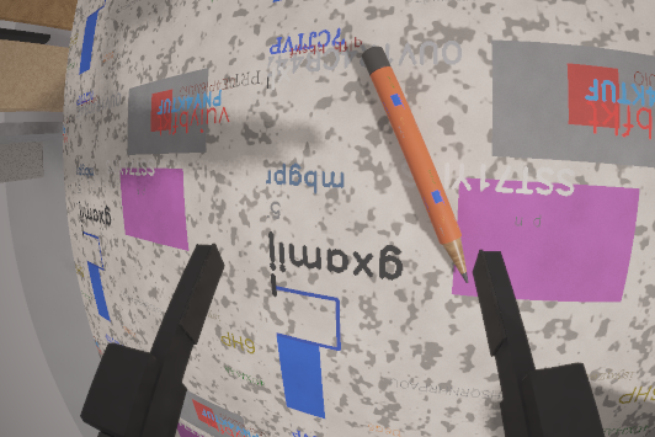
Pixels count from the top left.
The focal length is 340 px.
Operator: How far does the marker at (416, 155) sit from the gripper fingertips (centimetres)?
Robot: 8.4 cm
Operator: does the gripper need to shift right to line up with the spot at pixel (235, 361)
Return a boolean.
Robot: False
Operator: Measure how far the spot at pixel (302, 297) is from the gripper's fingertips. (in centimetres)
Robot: 13.1 cm
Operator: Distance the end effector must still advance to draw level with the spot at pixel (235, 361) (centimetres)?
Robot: 3.8 cm
